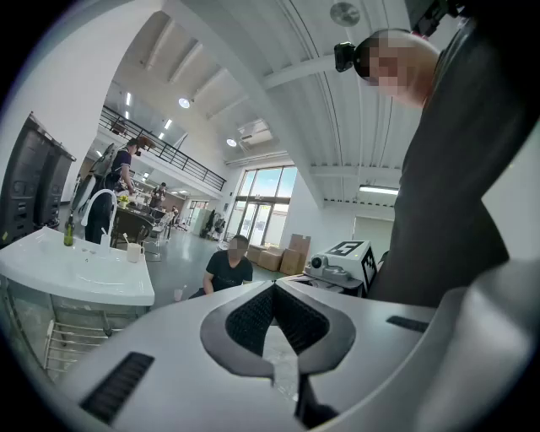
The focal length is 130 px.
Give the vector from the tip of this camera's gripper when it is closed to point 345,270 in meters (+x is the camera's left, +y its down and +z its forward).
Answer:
(-0.098, 0.024, 0.050)

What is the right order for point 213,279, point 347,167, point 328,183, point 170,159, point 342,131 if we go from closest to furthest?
point 213,279
point 342,131
point 347,167
point 328,183
point 170,159

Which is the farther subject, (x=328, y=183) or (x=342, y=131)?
(x=328, y=183)

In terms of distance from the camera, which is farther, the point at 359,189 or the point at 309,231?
the point at 309,231

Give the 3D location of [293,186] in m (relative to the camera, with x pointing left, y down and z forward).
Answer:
(-0.806, -1.126, 4.694)

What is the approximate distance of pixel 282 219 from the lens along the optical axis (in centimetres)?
489.8

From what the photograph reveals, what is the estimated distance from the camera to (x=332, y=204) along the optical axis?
3931 mm

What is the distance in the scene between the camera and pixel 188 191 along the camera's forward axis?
228.91 inches

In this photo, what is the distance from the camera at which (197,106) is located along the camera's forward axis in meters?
3.816

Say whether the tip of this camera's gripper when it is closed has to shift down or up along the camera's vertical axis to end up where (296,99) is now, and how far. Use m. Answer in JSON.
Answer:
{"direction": "up", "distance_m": 1.526}

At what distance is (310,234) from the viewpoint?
3.963 m

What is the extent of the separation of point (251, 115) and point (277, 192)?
3.278 meters

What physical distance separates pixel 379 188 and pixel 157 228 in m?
4.007

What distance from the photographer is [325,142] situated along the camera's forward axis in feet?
6.038

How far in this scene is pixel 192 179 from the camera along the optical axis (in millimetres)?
5178

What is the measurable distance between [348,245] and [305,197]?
4.387 meters

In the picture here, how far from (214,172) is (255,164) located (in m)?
2.193

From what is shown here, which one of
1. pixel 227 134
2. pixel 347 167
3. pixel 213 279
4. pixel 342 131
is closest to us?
pixel 213 279

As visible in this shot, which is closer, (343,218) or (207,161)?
(343,218)

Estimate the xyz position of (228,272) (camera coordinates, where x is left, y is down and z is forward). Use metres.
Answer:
(0.435, 0.556, 1.181)

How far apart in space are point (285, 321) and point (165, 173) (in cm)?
633.3

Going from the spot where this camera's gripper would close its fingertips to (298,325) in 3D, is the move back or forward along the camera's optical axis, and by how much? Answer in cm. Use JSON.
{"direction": "back", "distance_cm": 4.1}

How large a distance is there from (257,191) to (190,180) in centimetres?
316.7

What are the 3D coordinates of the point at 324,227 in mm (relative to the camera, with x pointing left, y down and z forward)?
(-1664, 339, 3856)

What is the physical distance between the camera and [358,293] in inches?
5.36

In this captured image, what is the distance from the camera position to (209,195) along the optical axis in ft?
19.670

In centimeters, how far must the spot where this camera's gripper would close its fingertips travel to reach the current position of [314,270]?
11.2
